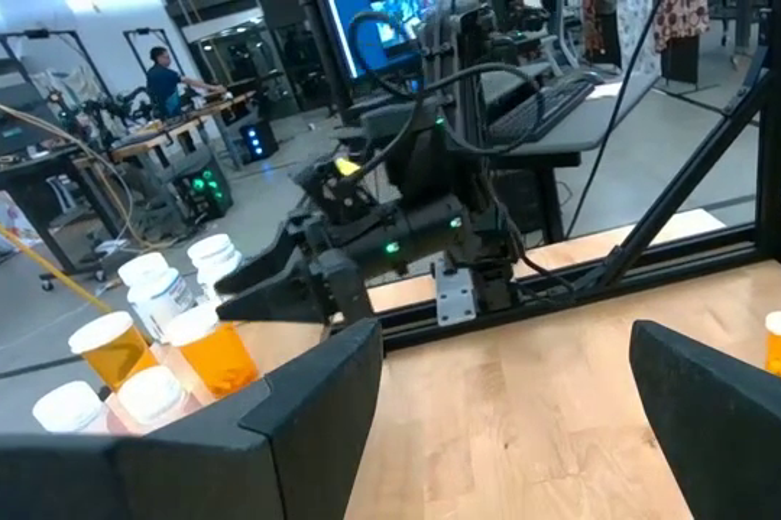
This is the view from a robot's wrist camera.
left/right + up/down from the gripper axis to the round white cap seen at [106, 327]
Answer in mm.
You'd move 303 millimetres to the left and 123 millimetres down.
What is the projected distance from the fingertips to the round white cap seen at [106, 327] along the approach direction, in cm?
Something like 24.2 centimetres.
